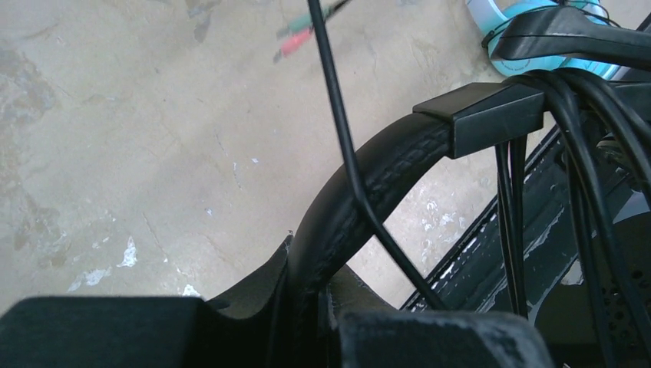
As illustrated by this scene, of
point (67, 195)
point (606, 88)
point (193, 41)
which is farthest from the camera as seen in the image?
point (193, 41)

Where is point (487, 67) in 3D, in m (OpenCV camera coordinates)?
(0.198, -0.151, 0.414)

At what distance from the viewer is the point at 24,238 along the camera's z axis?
310 millimetres

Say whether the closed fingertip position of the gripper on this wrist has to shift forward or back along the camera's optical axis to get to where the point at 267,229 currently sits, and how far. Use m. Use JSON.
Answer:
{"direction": "forward", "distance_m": 0.204}

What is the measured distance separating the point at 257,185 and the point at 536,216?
34.0 centimetres

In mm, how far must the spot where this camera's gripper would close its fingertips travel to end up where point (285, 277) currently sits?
51

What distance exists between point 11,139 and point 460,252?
1.579ft

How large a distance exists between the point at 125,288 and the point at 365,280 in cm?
24.5

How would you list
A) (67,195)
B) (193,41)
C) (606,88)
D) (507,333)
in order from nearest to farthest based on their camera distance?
(507,333) < (606,88) < (67,195) < (193,41)

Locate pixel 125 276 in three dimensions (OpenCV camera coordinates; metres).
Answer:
(-0.203, 0.088, 0.324)

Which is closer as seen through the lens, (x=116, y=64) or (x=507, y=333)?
(x=507, y=333)

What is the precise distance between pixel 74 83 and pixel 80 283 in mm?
197

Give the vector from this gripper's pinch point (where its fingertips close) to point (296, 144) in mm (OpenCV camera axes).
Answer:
(-29, -72, 215)

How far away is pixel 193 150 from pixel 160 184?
0.047m

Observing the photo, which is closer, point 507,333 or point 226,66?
point 507,333

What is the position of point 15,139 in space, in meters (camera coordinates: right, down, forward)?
(-0.302, -0.045, 0.314)

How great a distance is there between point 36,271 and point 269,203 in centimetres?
22.7

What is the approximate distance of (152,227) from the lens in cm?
33.1

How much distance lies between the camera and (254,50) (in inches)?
14.24

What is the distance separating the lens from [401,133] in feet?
0.276

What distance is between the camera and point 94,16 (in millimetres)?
334

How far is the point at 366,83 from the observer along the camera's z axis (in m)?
0.383

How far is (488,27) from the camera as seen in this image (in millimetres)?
397

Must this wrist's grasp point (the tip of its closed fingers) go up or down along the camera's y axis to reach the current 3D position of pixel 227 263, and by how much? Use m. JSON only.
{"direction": "down", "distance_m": 0.054}

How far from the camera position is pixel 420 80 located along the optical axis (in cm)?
39.6

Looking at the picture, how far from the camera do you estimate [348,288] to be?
3.56 inches
